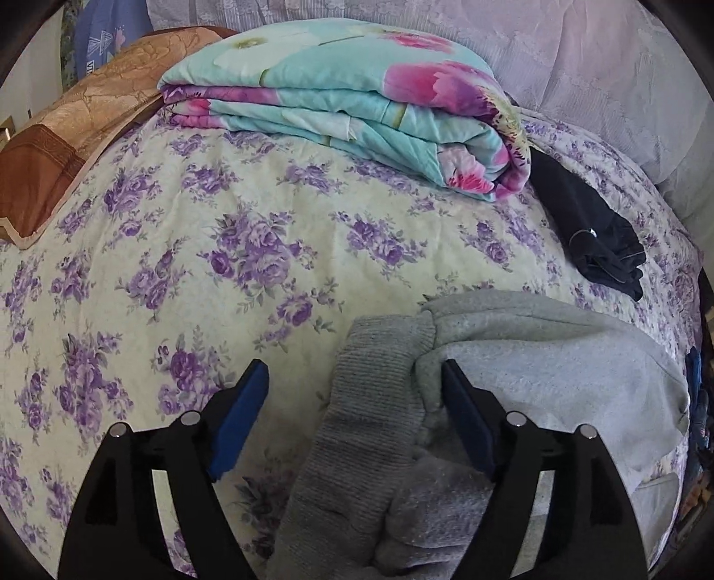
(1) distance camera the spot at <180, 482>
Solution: approx. 4.4 cm
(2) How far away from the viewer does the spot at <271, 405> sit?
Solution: approx. 12.9 cm
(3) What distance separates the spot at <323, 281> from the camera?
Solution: approx. 17.0 cm
